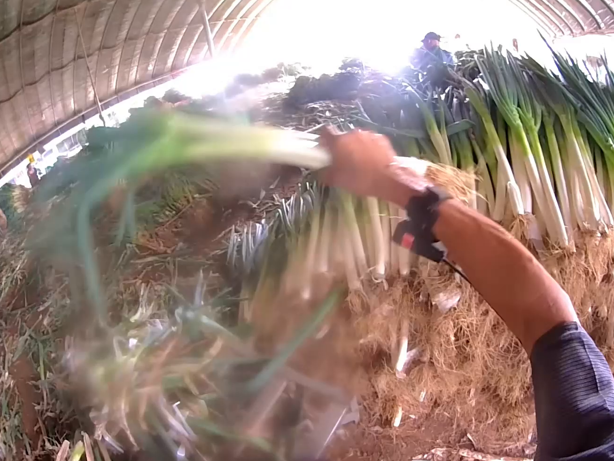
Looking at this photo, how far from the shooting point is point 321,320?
0.734 m

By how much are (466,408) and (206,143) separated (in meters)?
0.908

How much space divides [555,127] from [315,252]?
0.813 m

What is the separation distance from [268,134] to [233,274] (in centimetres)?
102.0

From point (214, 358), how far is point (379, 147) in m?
0.635

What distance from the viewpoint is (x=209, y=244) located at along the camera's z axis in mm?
1543

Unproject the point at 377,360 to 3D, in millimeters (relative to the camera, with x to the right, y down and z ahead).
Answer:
(184, 337, 685)

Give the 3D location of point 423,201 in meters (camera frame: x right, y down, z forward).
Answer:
(0.125, -0.032, 0.293)

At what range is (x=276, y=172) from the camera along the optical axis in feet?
6.399

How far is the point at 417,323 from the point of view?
2.024ft

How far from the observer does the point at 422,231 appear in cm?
31.1

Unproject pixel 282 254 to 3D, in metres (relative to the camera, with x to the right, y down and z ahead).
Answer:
(-0.096, 0.090, 1.114)

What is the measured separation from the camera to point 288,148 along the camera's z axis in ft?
1.259

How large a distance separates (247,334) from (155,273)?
802 mm

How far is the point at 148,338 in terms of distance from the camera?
0.822m

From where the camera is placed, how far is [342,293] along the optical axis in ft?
2.336

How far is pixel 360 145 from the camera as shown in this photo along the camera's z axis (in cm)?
34.3
